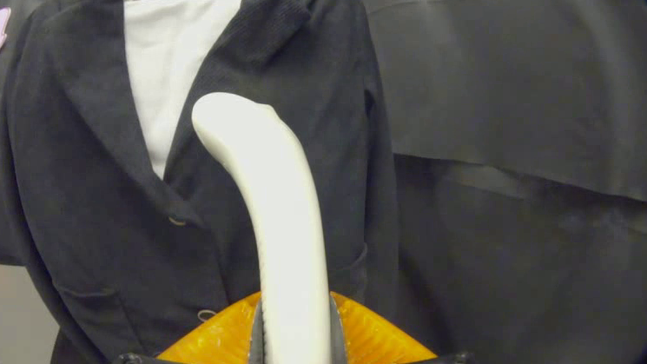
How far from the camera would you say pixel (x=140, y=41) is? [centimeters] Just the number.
14.7

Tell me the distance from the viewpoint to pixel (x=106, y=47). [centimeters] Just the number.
12.8

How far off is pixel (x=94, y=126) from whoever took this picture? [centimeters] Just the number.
13.0

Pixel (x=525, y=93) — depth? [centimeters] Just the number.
31.1

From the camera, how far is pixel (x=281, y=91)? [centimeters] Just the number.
19.7

